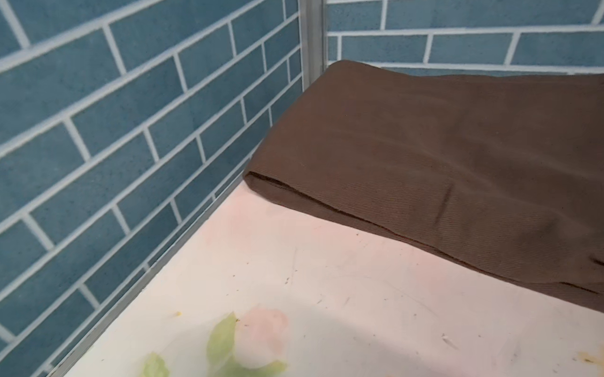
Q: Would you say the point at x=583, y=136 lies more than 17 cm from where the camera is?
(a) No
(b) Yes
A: (b) Yes
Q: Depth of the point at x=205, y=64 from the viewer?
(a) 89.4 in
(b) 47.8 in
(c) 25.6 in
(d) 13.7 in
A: (d) 13.7 in
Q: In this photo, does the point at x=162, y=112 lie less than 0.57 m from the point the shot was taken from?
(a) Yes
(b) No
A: (a) Yes
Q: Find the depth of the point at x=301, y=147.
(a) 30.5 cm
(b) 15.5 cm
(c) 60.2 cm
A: (a) 30.5 cm
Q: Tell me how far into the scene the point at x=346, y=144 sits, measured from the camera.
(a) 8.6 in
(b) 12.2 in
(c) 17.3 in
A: (b) 12.2 in
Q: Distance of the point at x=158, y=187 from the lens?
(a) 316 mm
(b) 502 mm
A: (a) 316 mm
